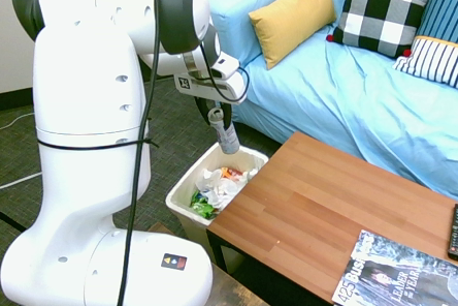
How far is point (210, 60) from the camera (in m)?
0.866
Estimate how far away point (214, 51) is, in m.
0.860
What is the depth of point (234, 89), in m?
0.986
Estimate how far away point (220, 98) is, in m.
1.037
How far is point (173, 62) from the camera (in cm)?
85.1
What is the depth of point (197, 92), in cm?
105.9
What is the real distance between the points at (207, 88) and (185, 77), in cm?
7.0
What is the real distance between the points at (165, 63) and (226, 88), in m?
0.186
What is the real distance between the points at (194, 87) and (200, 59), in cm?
20.6
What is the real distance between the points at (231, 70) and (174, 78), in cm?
18.4
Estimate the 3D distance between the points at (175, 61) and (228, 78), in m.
0.154
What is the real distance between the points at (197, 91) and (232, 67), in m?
0.138
